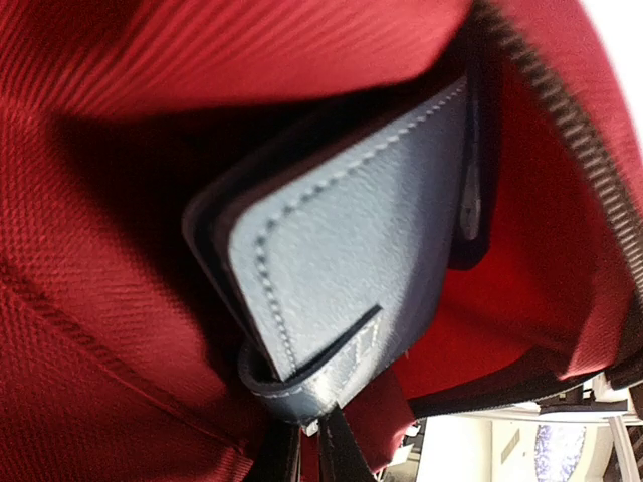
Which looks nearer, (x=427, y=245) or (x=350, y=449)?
(x=350, y=449)

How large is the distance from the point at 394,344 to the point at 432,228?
1.51 inches

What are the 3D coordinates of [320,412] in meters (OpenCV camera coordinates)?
(0.002, 0.046, 0.081)

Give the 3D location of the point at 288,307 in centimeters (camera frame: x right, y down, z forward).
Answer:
(-0.5, 1.4, 6.4)

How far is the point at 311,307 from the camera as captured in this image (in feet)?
0.220

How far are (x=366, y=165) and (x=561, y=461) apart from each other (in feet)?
12.032

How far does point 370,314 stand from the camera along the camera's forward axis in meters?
0.080

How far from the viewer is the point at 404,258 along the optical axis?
0.265 ft

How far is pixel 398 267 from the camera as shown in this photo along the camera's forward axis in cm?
8.1

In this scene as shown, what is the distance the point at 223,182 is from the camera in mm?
52

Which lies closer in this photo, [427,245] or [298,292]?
[298,292]

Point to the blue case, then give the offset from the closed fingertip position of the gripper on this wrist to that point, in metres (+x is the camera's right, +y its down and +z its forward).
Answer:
(352, 241), offset (0.007, -0.050, -0.027)

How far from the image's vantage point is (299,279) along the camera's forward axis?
0.205 ft

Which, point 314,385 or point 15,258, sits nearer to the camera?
point 15,258

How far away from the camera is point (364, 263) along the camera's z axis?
0.236ft

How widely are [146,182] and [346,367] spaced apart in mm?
62

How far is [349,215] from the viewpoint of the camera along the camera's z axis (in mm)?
63

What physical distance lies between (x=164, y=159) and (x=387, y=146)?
4.2 cm
